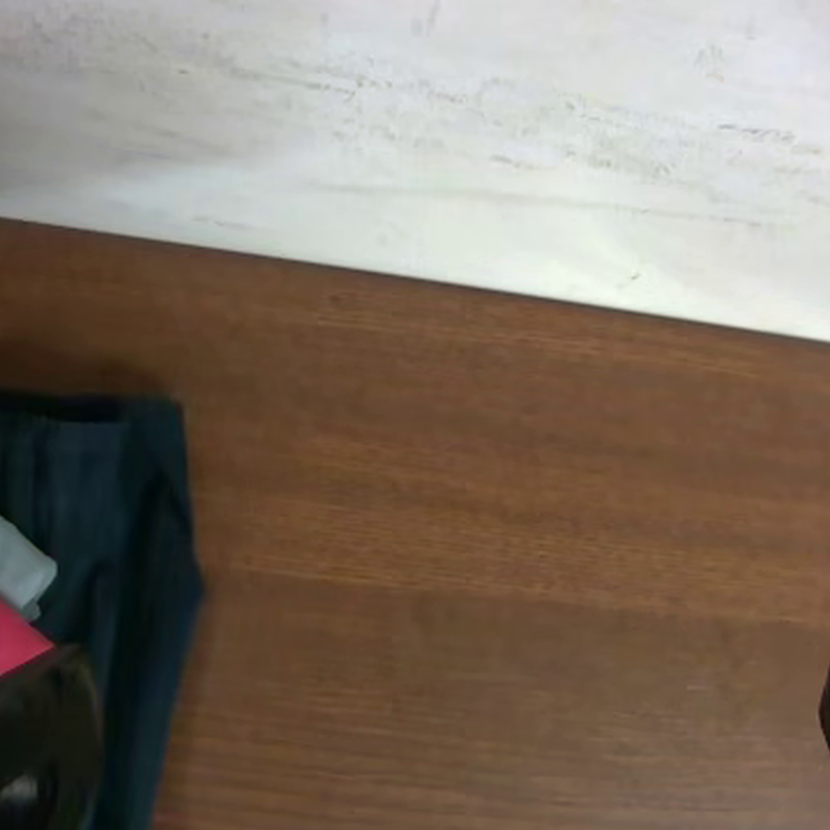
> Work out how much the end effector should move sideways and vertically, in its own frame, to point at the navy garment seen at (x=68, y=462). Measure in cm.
15.2 to the left / 6.8 down
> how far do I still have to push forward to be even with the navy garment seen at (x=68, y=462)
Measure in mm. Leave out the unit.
175
